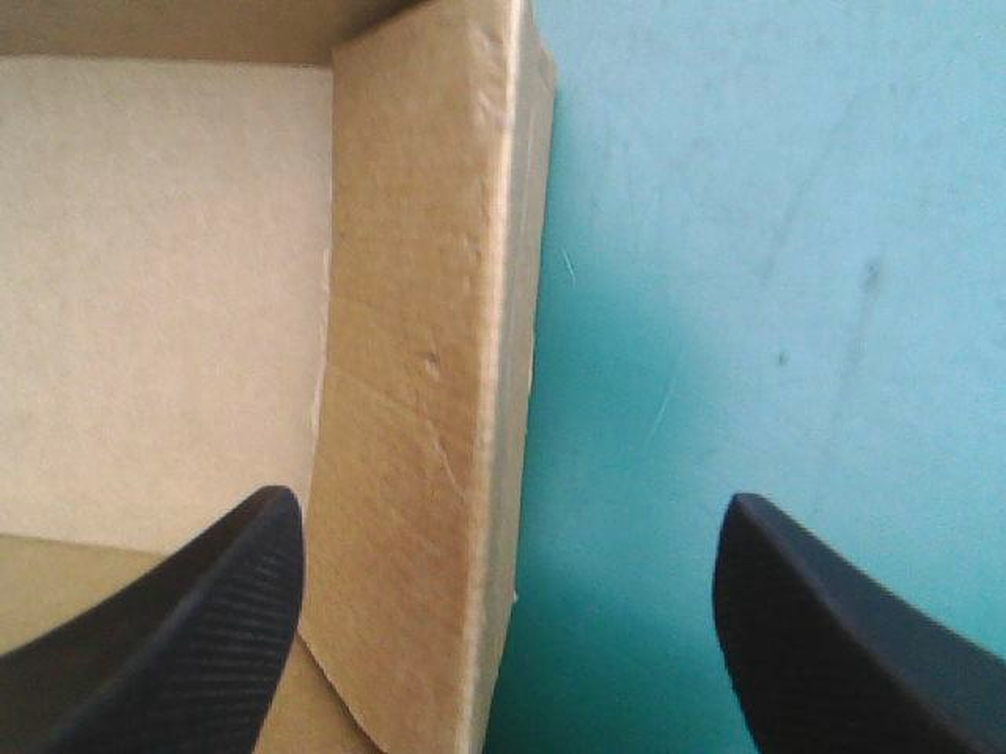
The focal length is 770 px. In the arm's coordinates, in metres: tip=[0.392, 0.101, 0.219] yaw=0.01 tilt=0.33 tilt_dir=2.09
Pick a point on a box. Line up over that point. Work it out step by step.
Box: pixel (200, 357)
Spot straight below the gripper: (571, 408)
Offset right in the image ≈ -0.129 m
Offset up in the image ≈ 0.012 m
Image right, in the arm's axes = (cos(yaw), sin(yaw)) = (cos(0.01), sin(0.01)) = (1.000, 0.010)
Image up, in the arm's axes = (-sin(yaw), cos(yaw)) = (-0.010, 1.000)
Move = offset right × image right + offset up × image up = -0.129 × (1.000, 0.010) + 0.012 × (-0.010, 1.000) = (-0.129, 0.011) m
New position = tip + move = (0.392, 0.101) + (-0.129, 0.011) = (0.263, 0.112) m
Length of the move = √((-0.129)² + 0.011²) = 0.129 m
Lined up to begin with (within 0.02 m)? 0.129 ≥ 0.02, so no
